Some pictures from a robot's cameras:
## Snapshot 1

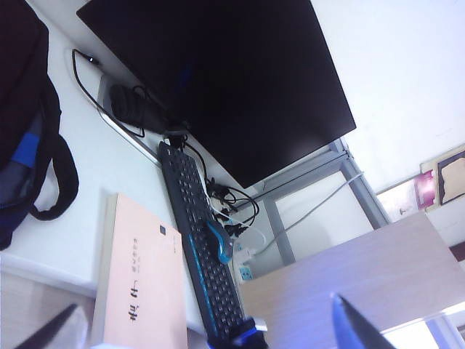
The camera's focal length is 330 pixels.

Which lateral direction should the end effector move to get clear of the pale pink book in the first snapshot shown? right
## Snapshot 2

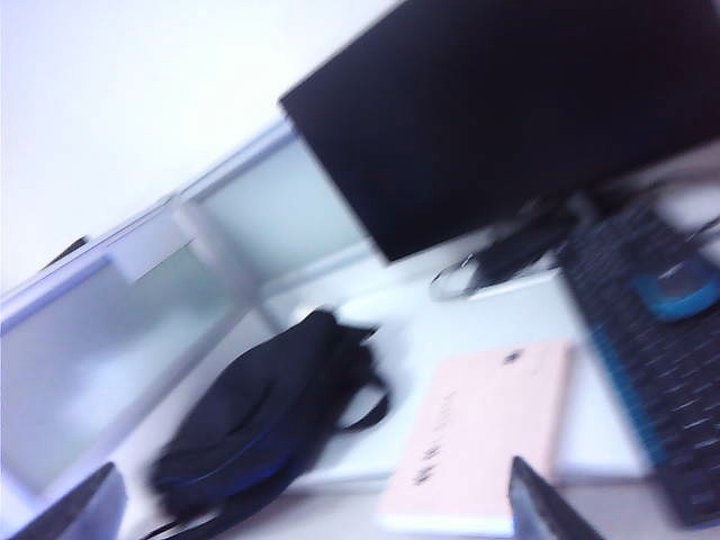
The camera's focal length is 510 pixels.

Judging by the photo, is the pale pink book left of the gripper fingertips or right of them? right
